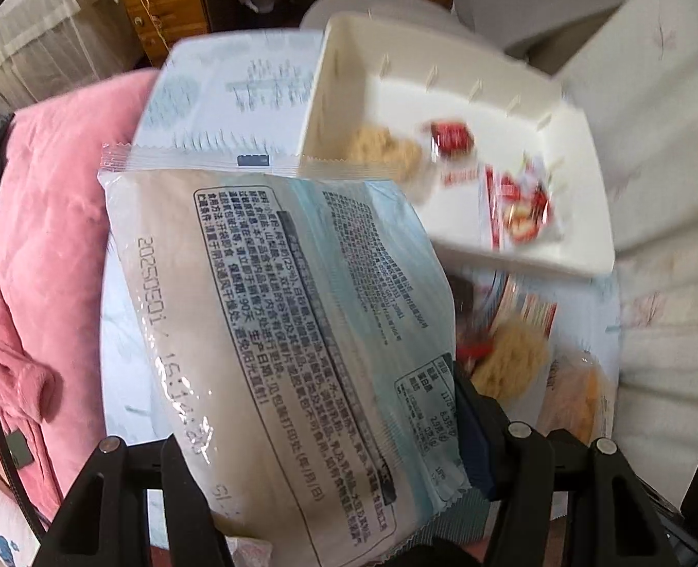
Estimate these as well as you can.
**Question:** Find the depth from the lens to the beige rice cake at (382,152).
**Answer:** 11.7 in.

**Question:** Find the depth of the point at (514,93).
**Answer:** 12.4 in.

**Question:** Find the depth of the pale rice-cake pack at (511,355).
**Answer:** 10.5 in.

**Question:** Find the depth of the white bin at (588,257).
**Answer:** 10.5 in.

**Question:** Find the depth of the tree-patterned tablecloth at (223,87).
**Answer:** 12.3 in.

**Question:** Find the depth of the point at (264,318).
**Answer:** 3.0 in.

